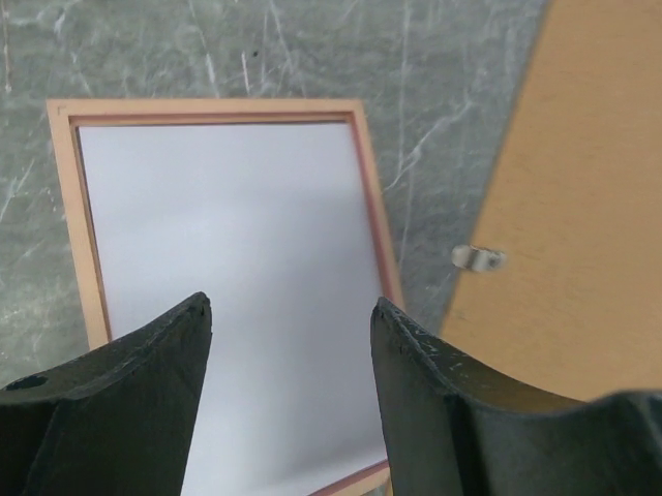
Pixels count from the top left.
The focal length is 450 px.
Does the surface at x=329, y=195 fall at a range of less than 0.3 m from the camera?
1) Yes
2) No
2
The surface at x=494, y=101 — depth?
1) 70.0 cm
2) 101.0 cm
1
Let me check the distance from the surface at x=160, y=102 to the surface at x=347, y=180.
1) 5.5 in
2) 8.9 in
2
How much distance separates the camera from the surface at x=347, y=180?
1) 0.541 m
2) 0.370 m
1
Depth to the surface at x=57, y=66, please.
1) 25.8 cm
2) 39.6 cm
2
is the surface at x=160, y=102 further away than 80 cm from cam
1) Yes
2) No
2
